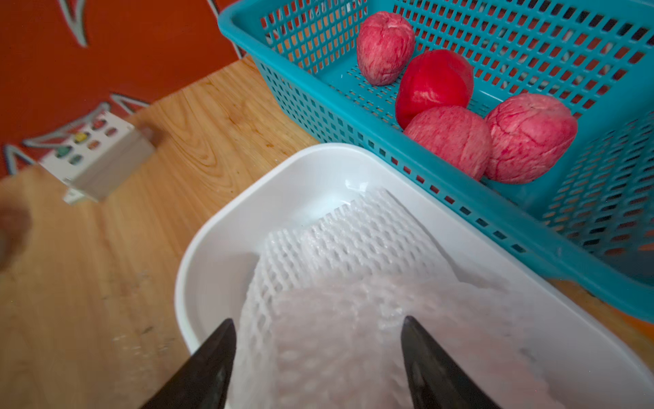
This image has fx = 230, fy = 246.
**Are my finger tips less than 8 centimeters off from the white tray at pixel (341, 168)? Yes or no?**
no

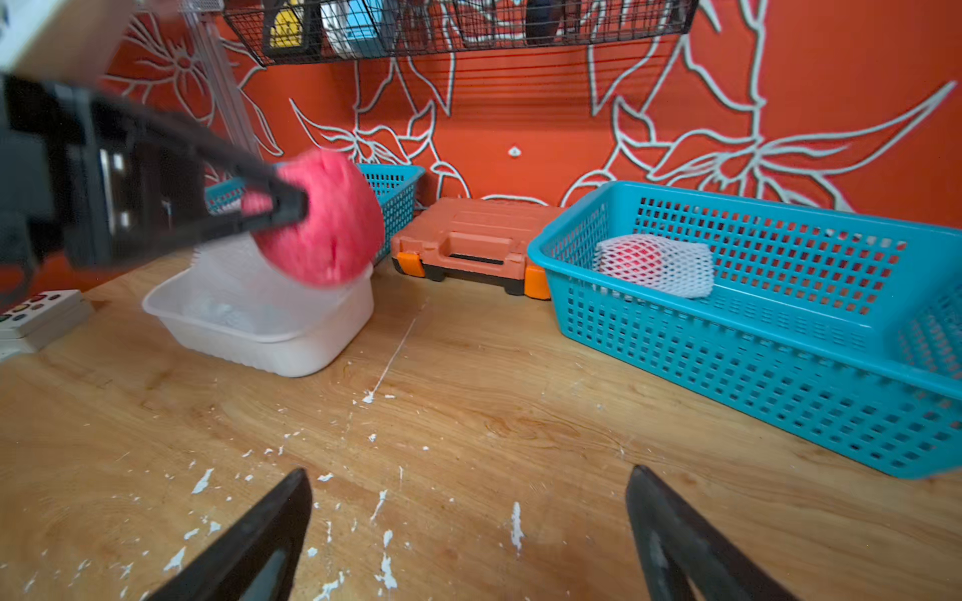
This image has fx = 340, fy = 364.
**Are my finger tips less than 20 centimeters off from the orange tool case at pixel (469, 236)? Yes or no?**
no

